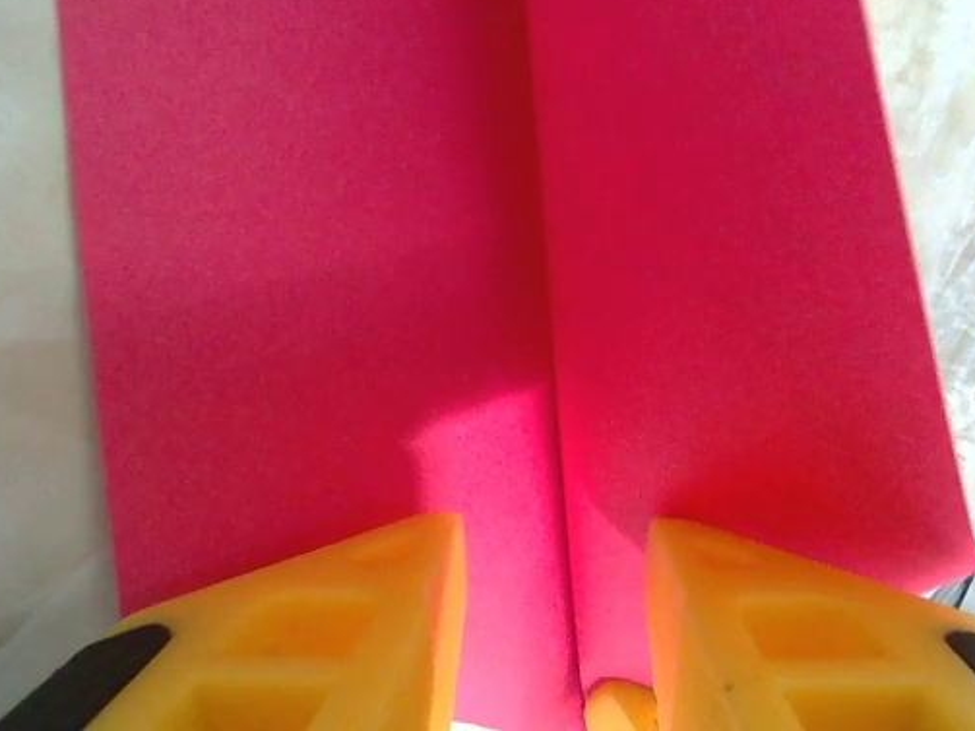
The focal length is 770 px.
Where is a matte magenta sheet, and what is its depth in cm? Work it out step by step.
Pixel: (313, 125)
Opposite edges: (86, 286), (898, 207)
Size in the image = √((898 - 86)² + (286 - 207)²) = 816 px
True size ≈ 7.6 cm
Depth = focal length · true size / size in the image = 770 · 7.6 / 816 = 7.2 cm
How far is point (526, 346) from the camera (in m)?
0.096
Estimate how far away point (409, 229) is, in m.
0.079
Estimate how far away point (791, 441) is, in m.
0.086
